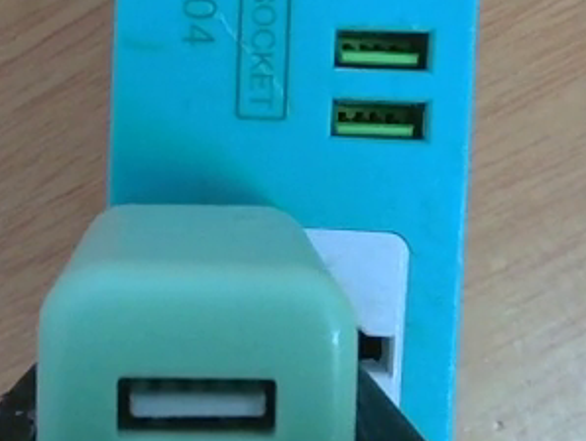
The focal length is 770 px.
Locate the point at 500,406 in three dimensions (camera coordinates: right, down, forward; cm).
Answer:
(3.5, 3.2, 14.3)

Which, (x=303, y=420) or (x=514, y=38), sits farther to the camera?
(x=514, y=38)

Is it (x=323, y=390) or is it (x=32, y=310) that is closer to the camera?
(x=323, y=390)

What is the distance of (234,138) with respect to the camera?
10.3cm

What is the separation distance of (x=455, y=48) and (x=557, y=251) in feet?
0.17

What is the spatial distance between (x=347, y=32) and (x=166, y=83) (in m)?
0.03

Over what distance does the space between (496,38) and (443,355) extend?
56mm

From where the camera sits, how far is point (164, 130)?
0.10 metres

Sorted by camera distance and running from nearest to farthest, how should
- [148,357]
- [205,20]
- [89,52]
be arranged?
[148,357] < [205,20] < [89,52]

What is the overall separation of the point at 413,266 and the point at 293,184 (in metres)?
0.02

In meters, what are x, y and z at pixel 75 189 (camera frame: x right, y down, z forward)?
(-0.038, -0.005, 0.133)

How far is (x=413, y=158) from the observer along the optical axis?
0.10 m

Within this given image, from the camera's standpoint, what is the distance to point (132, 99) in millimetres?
102

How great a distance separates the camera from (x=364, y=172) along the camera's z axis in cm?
10.5

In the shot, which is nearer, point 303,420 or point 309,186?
point 303,420

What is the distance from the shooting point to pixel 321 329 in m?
0.07

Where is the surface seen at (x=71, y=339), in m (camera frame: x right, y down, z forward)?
(-0.018, 0.009, 0.061)

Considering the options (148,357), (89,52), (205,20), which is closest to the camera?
(148,357)

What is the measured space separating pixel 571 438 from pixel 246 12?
0.10 m

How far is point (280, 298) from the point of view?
0.06 meters

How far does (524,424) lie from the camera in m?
0.14

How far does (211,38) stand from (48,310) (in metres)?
0.05

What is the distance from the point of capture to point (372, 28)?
4.01 inches
